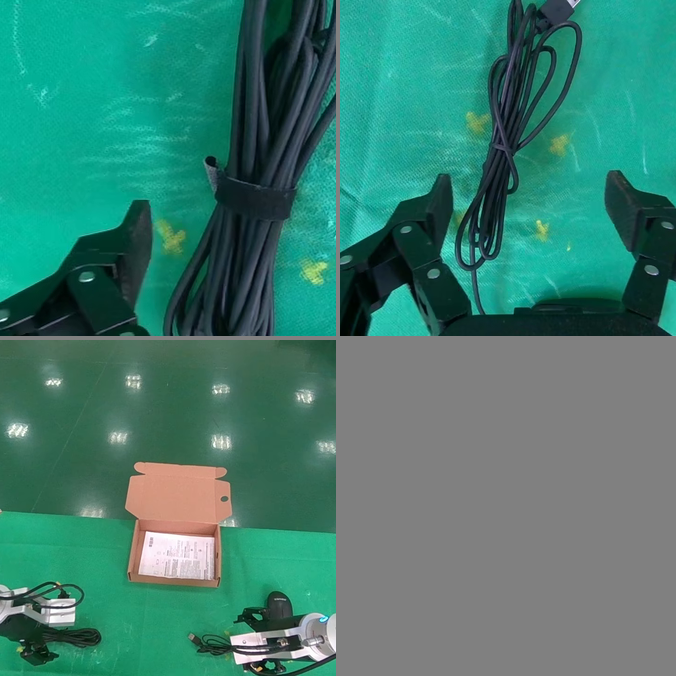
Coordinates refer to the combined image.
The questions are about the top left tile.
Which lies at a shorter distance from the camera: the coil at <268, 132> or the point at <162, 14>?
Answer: the coil at <268, 132>
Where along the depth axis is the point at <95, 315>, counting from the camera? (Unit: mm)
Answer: 100 millimeters
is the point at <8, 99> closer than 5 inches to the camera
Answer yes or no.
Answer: no
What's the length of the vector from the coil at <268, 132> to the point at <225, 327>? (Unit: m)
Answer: 0.075 meters
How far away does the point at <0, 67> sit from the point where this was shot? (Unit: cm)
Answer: 18.0 centimeters
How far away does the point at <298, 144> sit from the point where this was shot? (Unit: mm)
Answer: 138 millimeters
